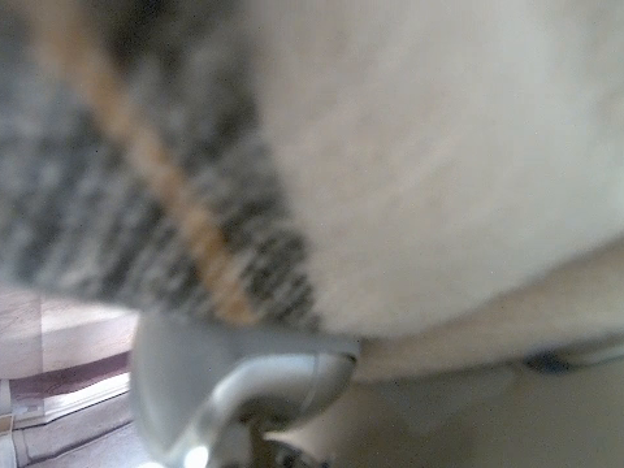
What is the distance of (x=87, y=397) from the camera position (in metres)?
0.40

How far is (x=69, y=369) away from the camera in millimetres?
389

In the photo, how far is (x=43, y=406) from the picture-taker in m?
0.38

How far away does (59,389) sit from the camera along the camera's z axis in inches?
15.02

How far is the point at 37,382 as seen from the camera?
38.0cm

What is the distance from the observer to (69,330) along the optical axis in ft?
1.31

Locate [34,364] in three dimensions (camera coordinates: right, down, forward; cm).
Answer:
(-42.9, 18.5, 38.5)

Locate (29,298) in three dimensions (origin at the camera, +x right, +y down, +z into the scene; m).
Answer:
(-0.451, 0.094, 0.401)

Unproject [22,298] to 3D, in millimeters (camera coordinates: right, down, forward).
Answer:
(-462, 94, 400)

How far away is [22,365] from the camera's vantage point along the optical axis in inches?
15.06

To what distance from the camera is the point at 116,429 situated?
16.62 inches

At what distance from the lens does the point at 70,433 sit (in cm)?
38.7
